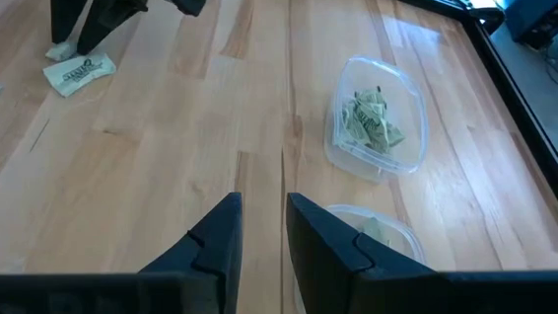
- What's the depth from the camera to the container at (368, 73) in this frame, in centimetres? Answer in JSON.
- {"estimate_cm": 36.3}
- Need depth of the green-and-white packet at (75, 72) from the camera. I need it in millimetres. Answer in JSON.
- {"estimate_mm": 295}
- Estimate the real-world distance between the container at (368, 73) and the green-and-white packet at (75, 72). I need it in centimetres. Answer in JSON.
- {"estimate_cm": 30.6}
